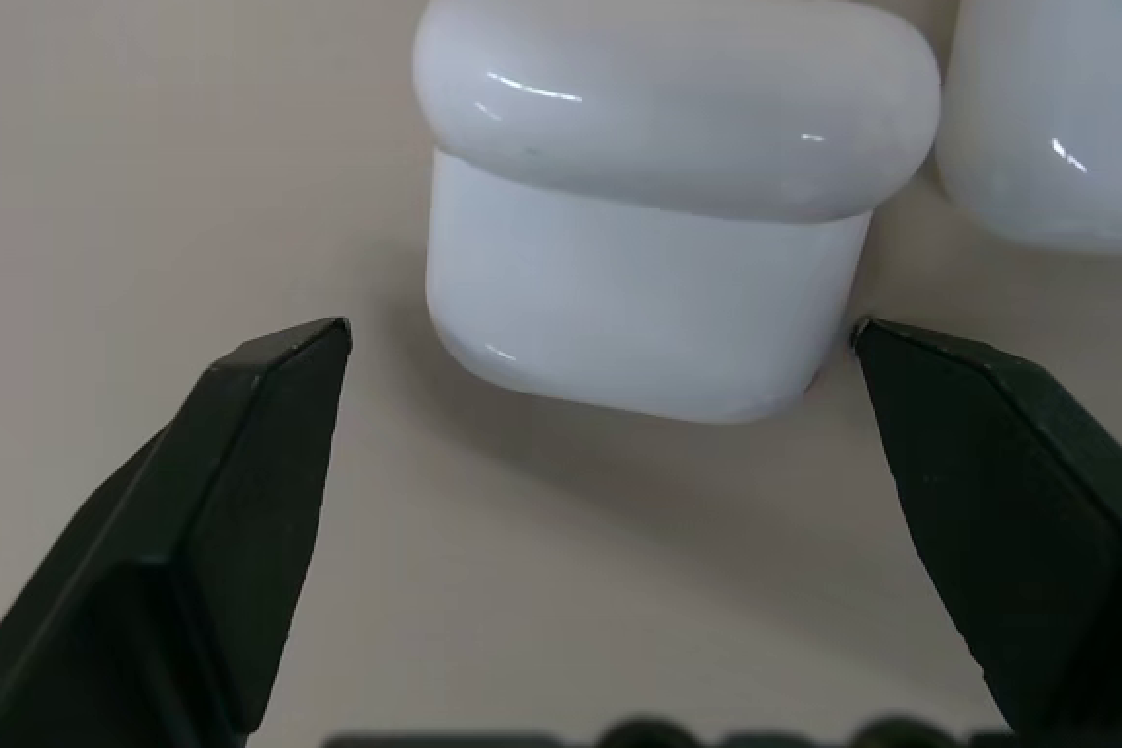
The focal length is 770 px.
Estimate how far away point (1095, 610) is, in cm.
6.2
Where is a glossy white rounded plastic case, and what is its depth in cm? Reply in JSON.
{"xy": [669, 156], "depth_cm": 6.8}
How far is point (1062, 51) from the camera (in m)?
0.07
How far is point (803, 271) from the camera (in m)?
0.08
